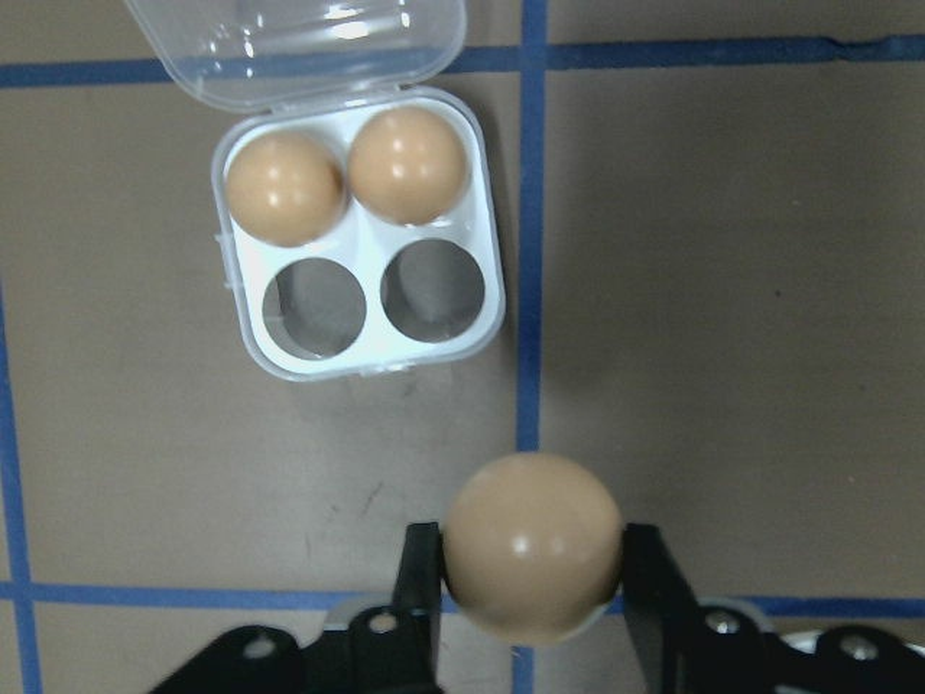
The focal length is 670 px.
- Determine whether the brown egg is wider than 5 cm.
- nope
